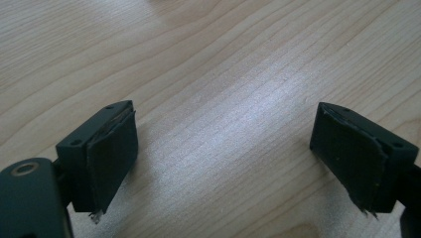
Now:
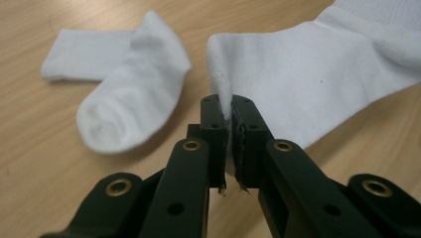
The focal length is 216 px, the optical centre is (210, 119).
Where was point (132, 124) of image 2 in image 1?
out of view
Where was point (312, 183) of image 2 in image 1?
on the gripper
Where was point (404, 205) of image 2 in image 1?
on the gripper
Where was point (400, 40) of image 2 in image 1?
out of view
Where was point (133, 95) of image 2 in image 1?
out of view
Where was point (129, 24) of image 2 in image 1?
out of view
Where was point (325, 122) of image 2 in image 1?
out of view
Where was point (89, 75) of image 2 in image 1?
out of view
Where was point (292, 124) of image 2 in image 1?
out of view
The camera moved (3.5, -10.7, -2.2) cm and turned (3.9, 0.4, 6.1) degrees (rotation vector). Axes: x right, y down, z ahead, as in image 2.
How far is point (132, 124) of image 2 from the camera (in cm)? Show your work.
Same point in image 1: out of view, so can't triangulate
Estimated depth ≈ 17.8 cm
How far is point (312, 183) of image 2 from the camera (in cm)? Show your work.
Same point in image 1: it moves with the camera, so can't triangulate
Estimated depth ≈ 5.9 cm
